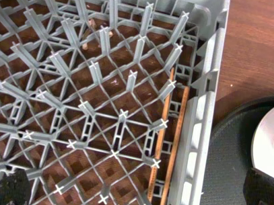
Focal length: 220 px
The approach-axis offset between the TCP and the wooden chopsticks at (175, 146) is 21 centimeters.
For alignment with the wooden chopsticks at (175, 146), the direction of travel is right.
